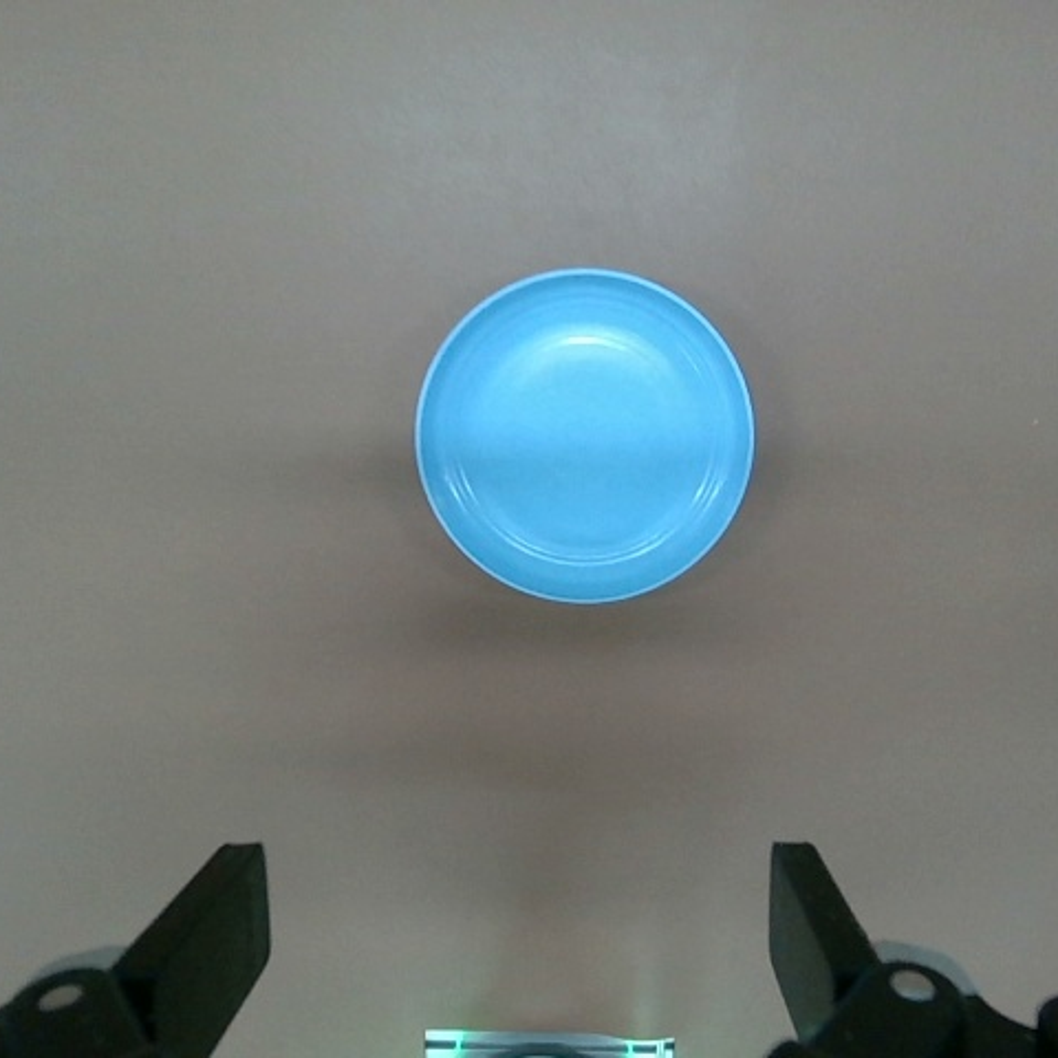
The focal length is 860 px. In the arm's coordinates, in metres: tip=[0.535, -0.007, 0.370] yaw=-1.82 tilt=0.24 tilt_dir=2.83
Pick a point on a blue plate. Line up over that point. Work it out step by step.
Blue plate: at (587, 433)
Where the gripper would land: (565, 443)
Offset right in the picture ~ 0.013 m
Offset up in the picture ~ 0.005 m
Picture right, in the arm's axes = (cos(yaw), sin(yaw)) = (cos(-1.82), sin(-1.82)) = (-0.247, -0.969)
Picture up, in the arm's axes = (-sin(yaw), cos(yaw)) = (0.969, -0.247)
Move = offset right * picture right + offset up * picture up = 0.013 * (-0.247, -0.969) + 0.005 * (0.969, -0.247) = (0.002, -0.014) m
New position = tip + move = (0.535, -0.007) + (0.002, -0.014) = (0.537, -0.021) m
Length of the move = sqrt(0.002**2 + (-0.014)**2) = 0.014 m
Already lined up (within 0.02 m)? 0.014 < 0.02, so yes
